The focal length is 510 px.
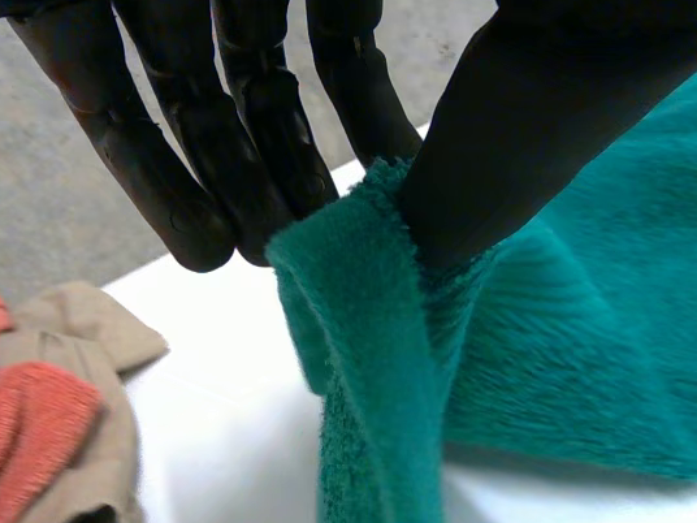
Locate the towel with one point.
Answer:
(363, 332)

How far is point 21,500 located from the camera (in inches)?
7.92

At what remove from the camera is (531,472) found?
17.4cm

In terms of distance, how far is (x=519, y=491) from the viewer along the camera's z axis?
16.9 centimetres

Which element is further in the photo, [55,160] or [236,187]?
[55,160]

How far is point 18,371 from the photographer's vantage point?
244 mm

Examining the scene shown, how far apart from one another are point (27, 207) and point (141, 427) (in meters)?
0.373

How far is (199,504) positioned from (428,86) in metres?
0.606

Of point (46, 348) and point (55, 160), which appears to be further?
point (55, 160)

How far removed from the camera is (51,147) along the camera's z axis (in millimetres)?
502

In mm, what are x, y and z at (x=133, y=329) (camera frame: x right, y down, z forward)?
(-143, 45, 332)

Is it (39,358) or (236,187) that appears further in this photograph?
(39,358)

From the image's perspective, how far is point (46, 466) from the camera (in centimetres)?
21.3

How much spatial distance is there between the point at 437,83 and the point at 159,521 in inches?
24.58

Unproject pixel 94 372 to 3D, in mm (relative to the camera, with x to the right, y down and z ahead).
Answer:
(-144, 63, 280)

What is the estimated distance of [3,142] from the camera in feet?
1.591

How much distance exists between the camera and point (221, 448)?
228mm

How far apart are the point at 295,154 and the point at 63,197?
0.486 metres
